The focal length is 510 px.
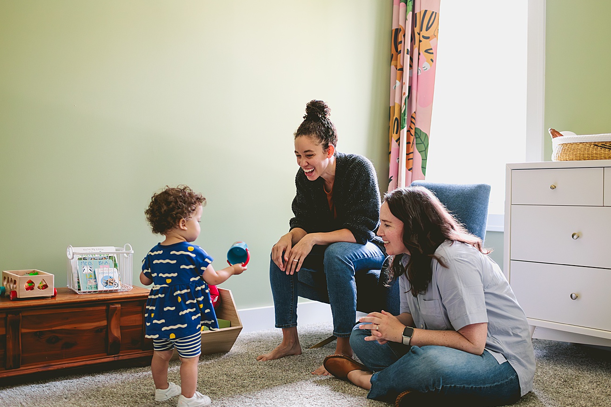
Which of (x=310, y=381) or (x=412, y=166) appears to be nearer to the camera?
(x=310, y=381)

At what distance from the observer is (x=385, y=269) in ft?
6.34

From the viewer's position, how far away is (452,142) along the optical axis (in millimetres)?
2885

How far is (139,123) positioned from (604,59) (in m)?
2.06

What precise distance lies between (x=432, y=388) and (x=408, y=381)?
0.22 feet

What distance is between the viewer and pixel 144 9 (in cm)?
220

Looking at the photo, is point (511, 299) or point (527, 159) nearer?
point (511, 299)

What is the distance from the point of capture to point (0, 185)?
1.89 m

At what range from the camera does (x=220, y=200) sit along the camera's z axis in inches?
95.1

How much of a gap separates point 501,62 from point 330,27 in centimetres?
92

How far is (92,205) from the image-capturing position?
81.9 inches

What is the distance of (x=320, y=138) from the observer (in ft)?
6.34

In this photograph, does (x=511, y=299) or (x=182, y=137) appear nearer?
(x=511, y=299)

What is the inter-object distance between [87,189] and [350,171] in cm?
105

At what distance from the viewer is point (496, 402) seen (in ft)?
4.70

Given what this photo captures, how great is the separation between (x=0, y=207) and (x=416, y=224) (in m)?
1.50

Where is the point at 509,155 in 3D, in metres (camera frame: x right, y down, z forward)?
(1.06, -0.25, 2.65)

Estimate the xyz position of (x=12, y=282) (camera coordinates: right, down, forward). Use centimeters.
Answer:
(-97, 26, 171)

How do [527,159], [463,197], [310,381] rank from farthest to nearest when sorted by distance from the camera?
1. [527,159]
2. [463,197]
3. [310,381]

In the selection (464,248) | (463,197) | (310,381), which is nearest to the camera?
(464,248)

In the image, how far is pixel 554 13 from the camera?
2.42 meters

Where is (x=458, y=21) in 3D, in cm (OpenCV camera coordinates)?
(86, -102, 285)

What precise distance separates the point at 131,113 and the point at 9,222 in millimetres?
634
